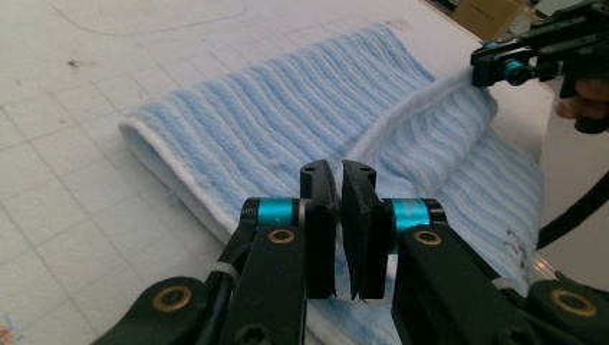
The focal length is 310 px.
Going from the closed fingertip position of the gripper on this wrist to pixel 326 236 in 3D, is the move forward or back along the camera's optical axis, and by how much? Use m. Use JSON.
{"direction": "back", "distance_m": 0.033}

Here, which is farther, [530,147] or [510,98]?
[510,98]

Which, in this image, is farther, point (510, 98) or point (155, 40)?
point (510, 98)

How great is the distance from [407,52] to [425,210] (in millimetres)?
260

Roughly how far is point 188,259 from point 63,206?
0.053 m

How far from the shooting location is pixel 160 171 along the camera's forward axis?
142 millimetres

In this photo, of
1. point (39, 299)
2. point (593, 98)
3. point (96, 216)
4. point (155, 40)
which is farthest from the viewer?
point (593, 98)

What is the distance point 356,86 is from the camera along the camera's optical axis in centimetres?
24.2

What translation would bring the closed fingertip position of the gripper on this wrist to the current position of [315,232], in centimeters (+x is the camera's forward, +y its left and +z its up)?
(-3.2, 0.7, -0.8)

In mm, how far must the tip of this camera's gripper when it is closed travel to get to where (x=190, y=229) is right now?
66

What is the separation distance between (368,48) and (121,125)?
0.707 ft

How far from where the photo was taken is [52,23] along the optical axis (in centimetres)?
18.2

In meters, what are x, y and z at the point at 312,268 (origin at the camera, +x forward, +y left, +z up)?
(0.082, -0.002, -0.025)

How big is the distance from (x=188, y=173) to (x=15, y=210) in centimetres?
6.3

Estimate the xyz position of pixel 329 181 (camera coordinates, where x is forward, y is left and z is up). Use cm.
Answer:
(9.7, -0.8, -0.3)

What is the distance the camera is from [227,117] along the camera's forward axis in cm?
17.0

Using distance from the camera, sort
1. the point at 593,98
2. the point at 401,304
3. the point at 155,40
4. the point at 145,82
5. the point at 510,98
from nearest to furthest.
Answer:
1. the point at 401,304
2. the point at 145,82
3. the point at 155,40
4. the point at 593,98
5. the point at 510,98

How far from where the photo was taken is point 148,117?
14.5cm

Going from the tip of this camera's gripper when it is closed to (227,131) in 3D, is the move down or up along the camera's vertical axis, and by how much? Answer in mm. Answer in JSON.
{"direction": "up", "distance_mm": 29}

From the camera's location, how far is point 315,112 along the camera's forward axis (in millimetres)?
205

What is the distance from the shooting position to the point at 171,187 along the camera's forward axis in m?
0.141

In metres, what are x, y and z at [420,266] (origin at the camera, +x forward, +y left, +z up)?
(0.062, -0.023, -0.019)

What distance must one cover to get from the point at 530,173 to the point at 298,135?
0.215 metres

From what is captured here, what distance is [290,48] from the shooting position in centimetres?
26.0

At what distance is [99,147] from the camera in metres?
0.145

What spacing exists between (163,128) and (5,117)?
67 mm

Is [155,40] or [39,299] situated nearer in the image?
[39,299]
